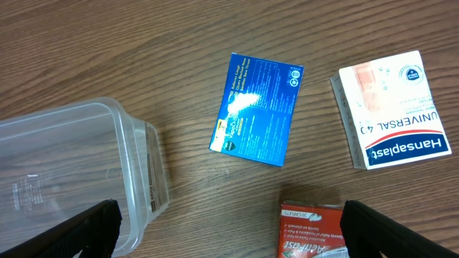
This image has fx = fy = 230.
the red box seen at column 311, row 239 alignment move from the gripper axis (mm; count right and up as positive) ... 83, -125
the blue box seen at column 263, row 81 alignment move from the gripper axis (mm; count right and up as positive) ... 38, 12
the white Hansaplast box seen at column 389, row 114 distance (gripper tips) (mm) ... 216
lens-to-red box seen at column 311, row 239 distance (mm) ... 230
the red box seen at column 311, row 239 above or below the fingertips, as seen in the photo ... below
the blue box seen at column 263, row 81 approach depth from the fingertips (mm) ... 182
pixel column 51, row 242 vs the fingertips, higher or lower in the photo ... lower
